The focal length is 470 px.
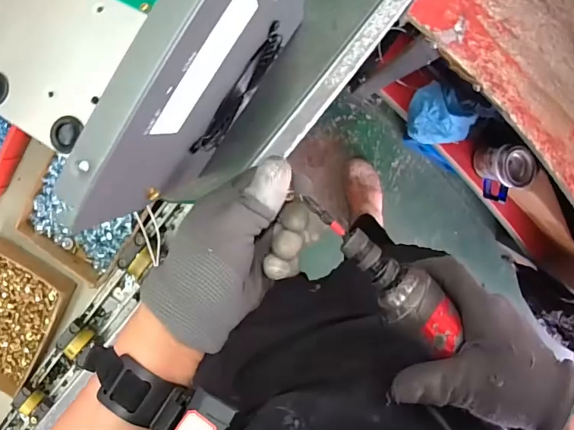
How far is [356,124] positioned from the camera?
1.26 m

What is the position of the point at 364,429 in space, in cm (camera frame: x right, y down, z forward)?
(5.6, 13.0, 27.1)

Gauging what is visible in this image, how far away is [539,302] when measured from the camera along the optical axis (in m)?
1.05

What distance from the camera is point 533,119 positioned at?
0.49m

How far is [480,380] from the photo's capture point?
0.25 metres

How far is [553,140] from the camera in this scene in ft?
1.61

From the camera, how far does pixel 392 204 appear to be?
52.14 inches

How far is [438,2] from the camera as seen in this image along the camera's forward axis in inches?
18.04

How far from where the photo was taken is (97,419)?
0.826 feet

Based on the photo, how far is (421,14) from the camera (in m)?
0.46
